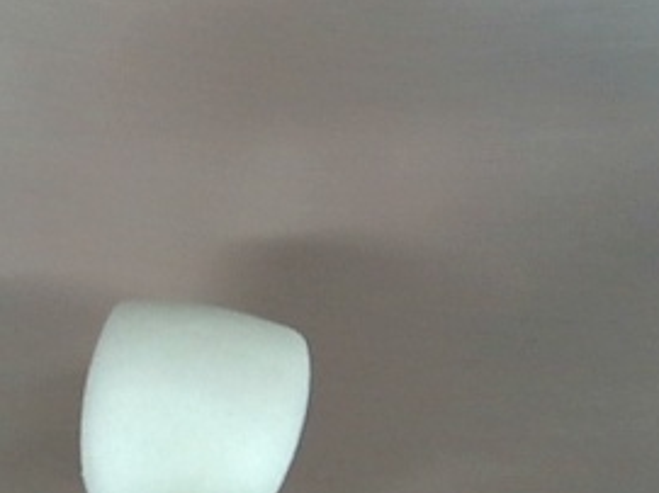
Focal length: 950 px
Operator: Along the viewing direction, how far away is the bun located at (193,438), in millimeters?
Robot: 136
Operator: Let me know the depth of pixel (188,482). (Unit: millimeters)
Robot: 134
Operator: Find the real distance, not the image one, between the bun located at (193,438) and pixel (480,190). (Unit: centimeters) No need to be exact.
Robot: 11
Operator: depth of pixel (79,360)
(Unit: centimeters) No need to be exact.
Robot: 22
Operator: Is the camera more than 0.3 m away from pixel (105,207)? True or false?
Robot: false
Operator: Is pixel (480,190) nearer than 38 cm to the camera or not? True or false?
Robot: true
